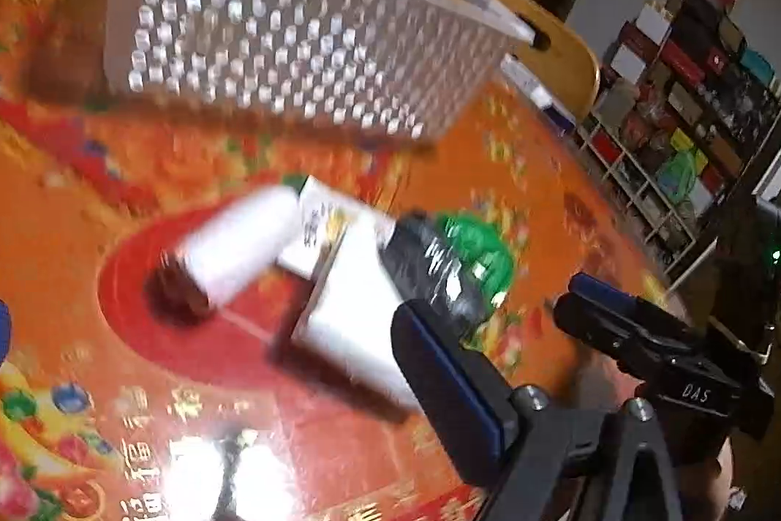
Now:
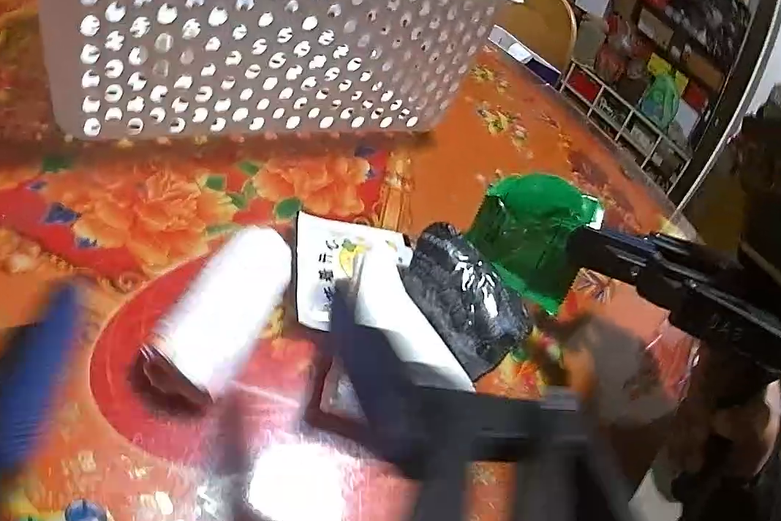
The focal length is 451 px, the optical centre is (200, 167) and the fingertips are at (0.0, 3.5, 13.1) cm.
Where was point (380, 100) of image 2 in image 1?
[389, 104]
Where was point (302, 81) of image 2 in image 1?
[322, 73]
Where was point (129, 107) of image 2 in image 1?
[171, 70]
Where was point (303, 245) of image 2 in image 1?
[300, 209]
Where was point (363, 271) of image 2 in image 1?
[344, 239]
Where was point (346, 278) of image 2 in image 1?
[329, 242]
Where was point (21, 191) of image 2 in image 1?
[64, 124]
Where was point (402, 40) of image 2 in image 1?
[415, 54]
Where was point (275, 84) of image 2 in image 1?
[298, 72]
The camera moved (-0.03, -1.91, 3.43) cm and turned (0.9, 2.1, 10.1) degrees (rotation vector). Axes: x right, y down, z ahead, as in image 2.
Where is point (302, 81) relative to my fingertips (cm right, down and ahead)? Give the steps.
Match in image 1: (322, 73)
Lens distortion: too large to triangulate
Depth by eye ≈ 23.6 cm
Right of the camera ≈ 5.5 cm
Down from the camera ≈ -4.7 cm
From the fingertips = (right, down, depth) − fingertips = (5.5, -4.7, 23.6) − (0.0, 3.5, 13.1) = (5.5, -8.2, 10.5) cm
Between the fingers? no
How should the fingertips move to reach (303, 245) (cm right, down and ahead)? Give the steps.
Match in image 1: (300, 209)
Lens distortion: small
With the camera's turn undone = (300, 209) rotated by (-0.9, -2.1, -10.1) degrees = (289, 199)
Shift in y = 199 − 245 = -46 px
Pixels from centre = 199 − 167 = 32 px
Depth = (focal length × move down − pixels from centre × move ahead) / shift = (451 × (-1.91) − 32 × 3.43) / (-46) = (-861.41 − 109.76) / (-46) = -971.17 / (-46) = 21.1 cm
Right of the camera ≈ 5.0 cm
Down from the camera ≈ 3.7 cm
From the fingertips = (right, down, depth) − fingertips = (5.0, 3.7, 21.1) − (0.0, 3.5, 13.1) = (5.0, 0.2, 8.0) cm
Between the fingers? no
